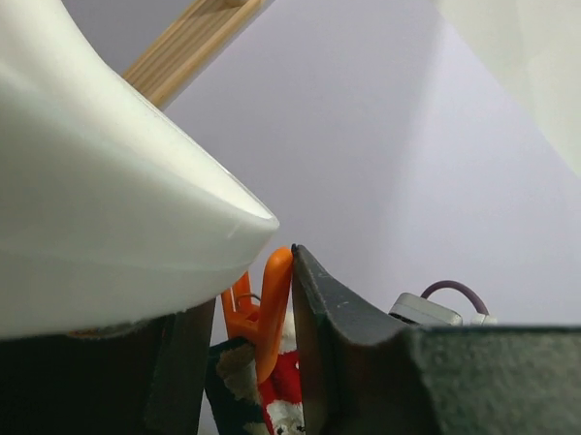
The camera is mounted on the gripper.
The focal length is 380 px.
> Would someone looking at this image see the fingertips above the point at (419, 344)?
Yes.
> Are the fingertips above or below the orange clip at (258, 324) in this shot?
Above.
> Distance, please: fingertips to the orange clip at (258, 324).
About 28 millimetres.
